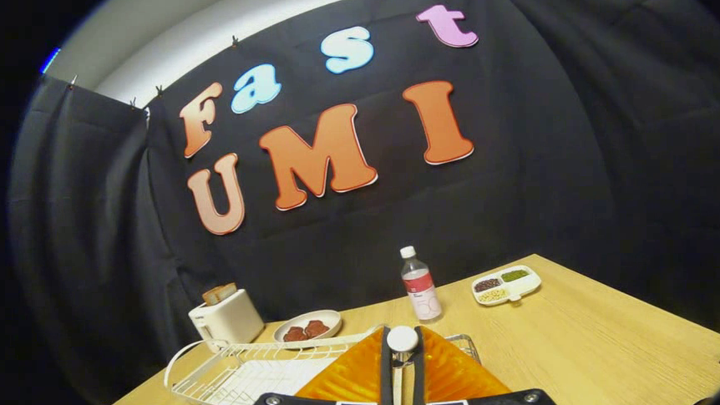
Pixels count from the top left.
farther from camera: the spot at pixel (354, 372) than the spot at pixel (500, 159)? Nope.
i need the depth for the spot at pixel (628, 286)
Use cm. The camera sees the spot at pixel (628, 286) at a depth of 55.9 centimetres.
Estimate how far from the lens the spot at pixel (416, 99) is. Use cm. The spot at pixel (416, 99) has a depth from the camera of 77.1 centimetres.
Of the two, the spot at pixel (509, 48) and the spot at pixel (284, 65), which one is farther back? Out of the spot at pixel (509, 48) and the spot at pixel (284, 65), the one further from the camera is the spot at pixel (284, 65).
The spot at pixel (218, 349) — depth (cm)? Seen from the camera, the spot at pixel (218, 349) lies at a depth of 52.6 centimetres.
what's the real distance the spot at pixel (354, 372) to the spot at pixel (284, 65)
Use cm. The straight-line distance between the spot at pixel (354, 372) and the spot at pixel (284, 65) is 107.3 centimetres.
